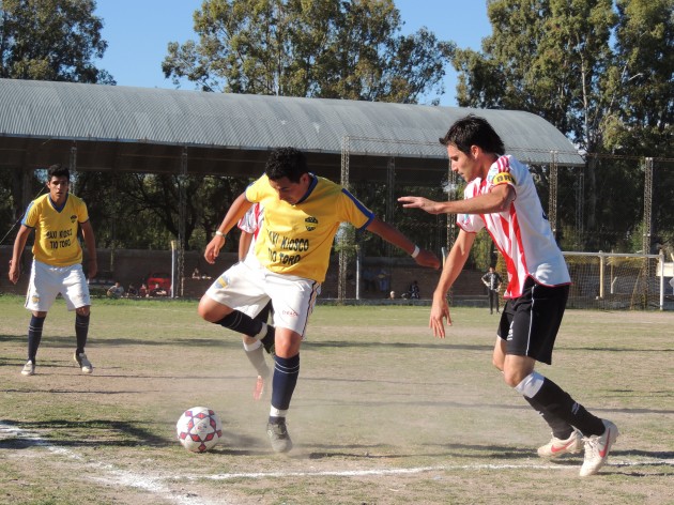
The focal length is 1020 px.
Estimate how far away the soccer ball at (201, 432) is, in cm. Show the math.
Edge pixels: (198, 406), (198, 453)
Real size ~ 29.1 cm
Size in pixels = 453 - 406 = 47 px
Depth = focal length * real size / size in pixels = 1020 * 29.1 / 47 = 631.5 cm
